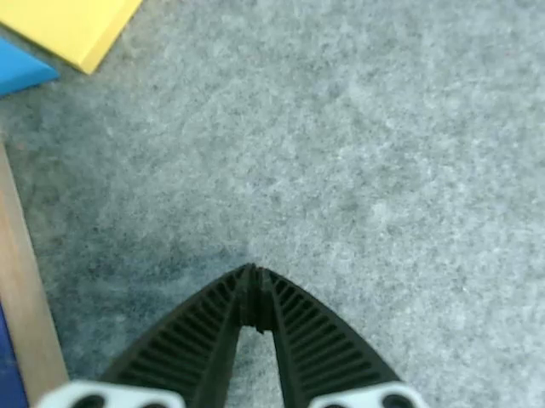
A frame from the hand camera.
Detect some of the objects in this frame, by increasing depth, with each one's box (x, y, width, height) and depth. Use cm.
1. blue block: [0, 38, 59, 59]; 13.9 cm
2. yellow block: [0, 0, 142, 74]; 14.3 cm

